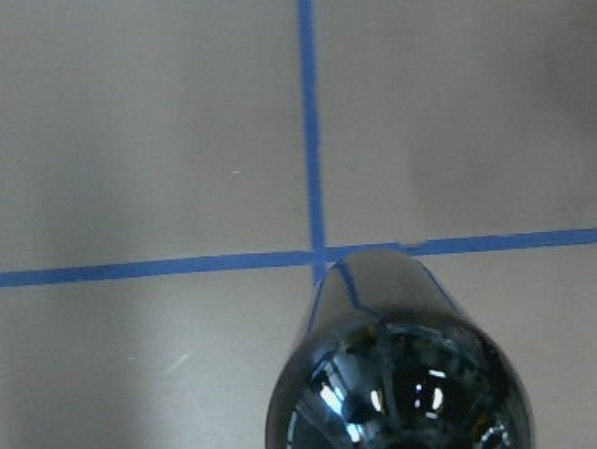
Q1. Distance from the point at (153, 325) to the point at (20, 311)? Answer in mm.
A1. 91

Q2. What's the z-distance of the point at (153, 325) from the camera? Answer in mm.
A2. 482

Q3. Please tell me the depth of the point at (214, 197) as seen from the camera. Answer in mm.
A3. 473

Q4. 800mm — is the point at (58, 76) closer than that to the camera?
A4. Yes.

